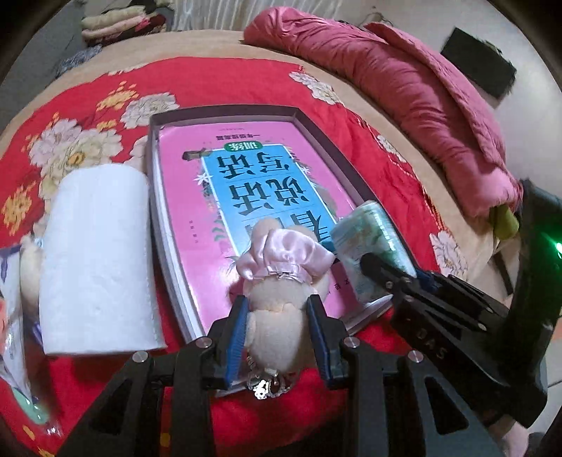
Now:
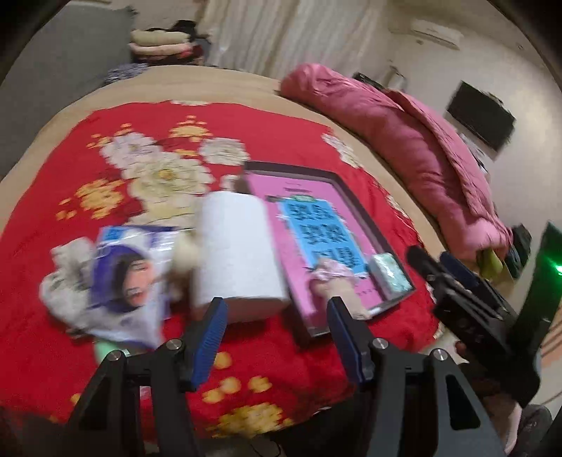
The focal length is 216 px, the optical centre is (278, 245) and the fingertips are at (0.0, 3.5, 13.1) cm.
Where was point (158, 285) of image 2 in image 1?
[17, 325]
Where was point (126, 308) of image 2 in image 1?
out of view
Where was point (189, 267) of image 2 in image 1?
[34, 297]
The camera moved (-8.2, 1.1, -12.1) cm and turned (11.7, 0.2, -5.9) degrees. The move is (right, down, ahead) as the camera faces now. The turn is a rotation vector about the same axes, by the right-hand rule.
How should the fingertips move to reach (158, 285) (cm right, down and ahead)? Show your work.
In image 1: (17, 325)
Lens distortion: too large to triangulate
Depth by eye ~ 15.4 cm
Right of the camera ~ -9.8 cm
Down from the camera ~ 3.3 cm
From the fingertips = (right, down, depth) - fingertips = (-9.8, 3.3, 15.4) - (0.0, 3.5, 13.1) = (-9.8, -0.2, 2.3) cm
Between the fingers? no
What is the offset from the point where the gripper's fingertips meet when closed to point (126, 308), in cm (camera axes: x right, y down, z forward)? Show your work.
In image 1: out of view, so can't triangulate
Depth by eye ~ 12.8 cm
Right of the camera ~ -11.4 cm
Down from the camera ~ 4.8 cm
From the fingertips = (right, down, depth) - fingertips = (-11.4, 4.8, 12.8) - (0.0, 3.5, 13.1) = (-11.4, 1.3, -0.3) cm
Between the fingers? no
